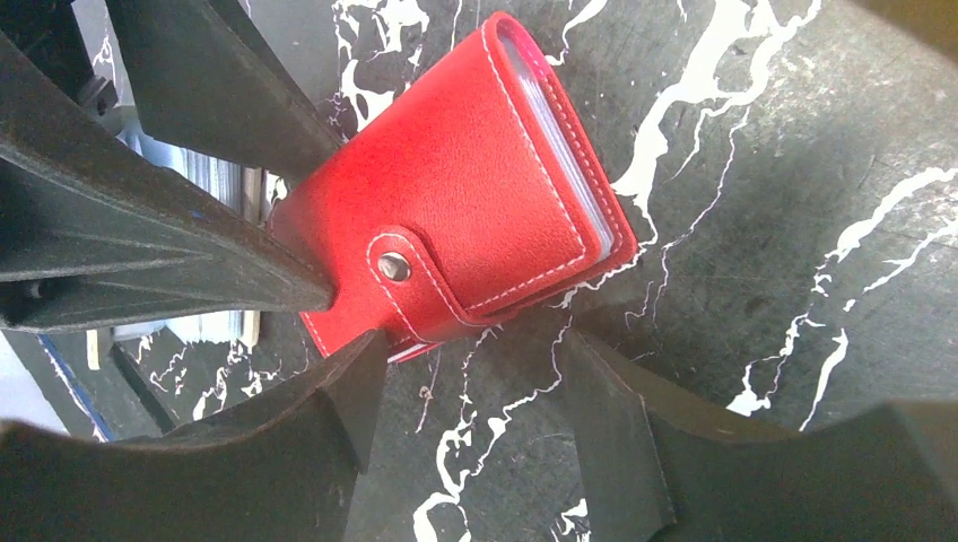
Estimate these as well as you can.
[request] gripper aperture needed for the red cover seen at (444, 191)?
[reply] 8.9 cm
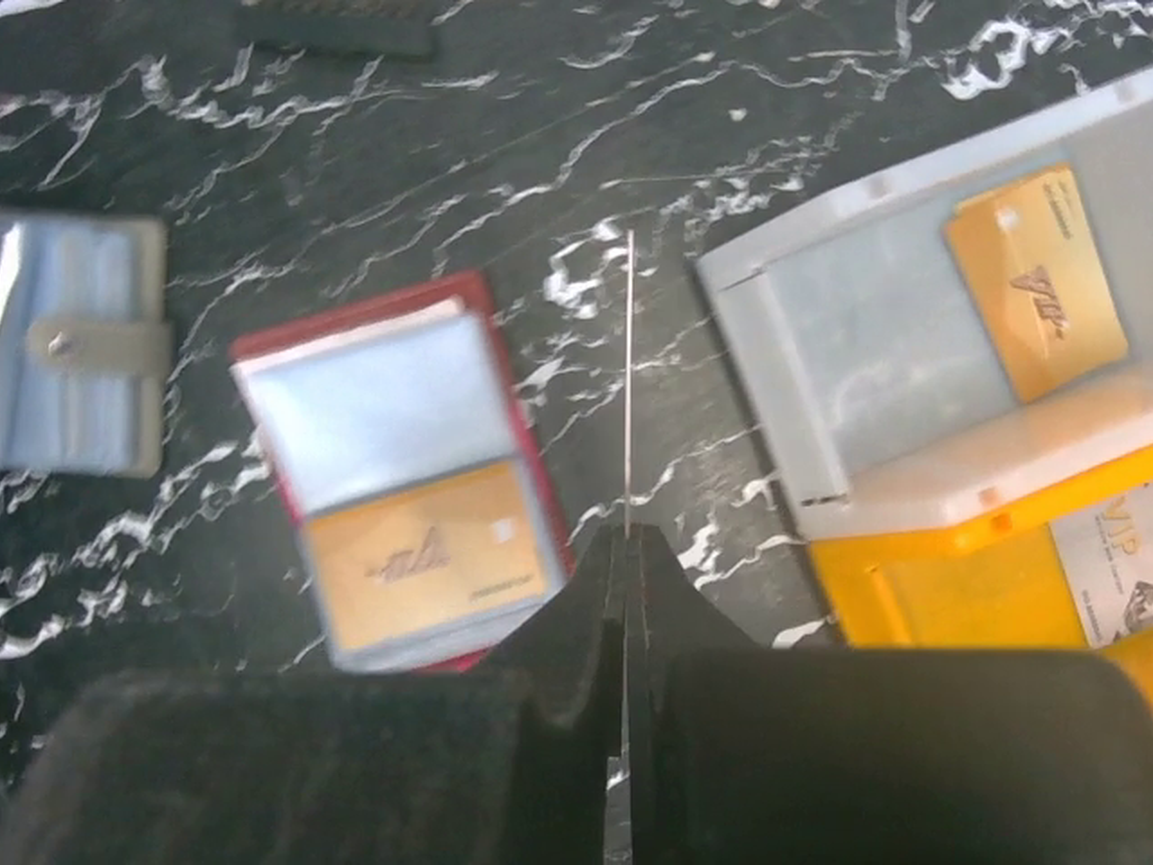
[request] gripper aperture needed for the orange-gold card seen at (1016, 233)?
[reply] 5.7 cm
